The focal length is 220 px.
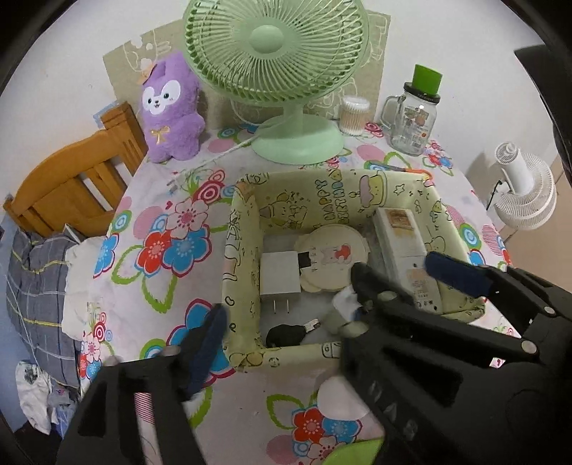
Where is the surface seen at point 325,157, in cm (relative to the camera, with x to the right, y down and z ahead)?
(6.1, -15.6, 34.3)

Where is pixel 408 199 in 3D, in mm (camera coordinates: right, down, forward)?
(130, -56, 211)

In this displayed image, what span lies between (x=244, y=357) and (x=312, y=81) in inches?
10.65

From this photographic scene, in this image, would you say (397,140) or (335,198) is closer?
(335,198)

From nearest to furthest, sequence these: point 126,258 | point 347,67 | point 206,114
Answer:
point 347,67
point 126,258
point 206,114

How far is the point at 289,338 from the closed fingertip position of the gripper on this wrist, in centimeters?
8.4

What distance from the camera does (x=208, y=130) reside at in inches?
16.72

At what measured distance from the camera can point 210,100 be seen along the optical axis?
1.196ft

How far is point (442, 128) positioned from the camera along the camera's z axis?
0.43m

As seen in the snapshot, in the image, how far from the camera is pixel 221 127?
425 millimetres

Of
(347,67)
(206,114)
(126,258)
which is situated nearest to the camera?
(347,67)

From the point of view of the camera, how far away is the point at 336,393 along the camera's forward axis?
16.4 cm

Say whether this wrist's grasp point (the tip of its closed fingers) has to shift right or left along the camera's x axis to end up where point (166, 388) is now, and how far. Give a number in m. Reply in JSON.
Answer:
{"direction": "left", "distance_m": 0.041}

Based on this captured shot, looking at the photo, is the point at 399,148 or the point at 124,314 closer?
the point at 124,314

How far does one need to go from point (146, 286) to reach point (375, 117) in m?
0.56

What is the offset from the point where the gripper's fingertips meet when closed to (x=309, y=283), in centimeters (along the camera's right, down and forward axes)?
(2.1, -0.2, 8.7)

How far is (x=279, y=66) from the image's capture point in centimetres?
17.4

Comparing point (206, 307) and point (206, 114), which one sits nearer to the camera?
point (206, 307)

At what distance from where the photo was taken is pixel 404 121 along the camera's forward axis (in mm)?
310

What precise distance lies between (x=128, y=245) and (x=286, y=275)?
0.828ft

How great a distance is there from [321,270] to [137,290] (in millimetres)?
235

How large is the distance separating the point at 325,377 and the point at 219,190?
28.8 centimetres

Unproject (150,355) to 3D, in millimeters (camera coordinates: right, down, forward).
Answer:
(-159, 121, 195)

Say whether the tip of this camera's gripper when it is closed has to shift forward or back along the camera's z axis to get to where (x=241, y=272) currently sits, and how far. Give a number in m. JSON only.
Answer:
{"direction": "forward", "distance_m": 0.026}

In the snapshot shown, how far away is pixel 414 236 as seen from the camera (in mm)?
197

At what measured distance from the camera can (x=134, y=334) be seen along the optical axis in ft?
0.68
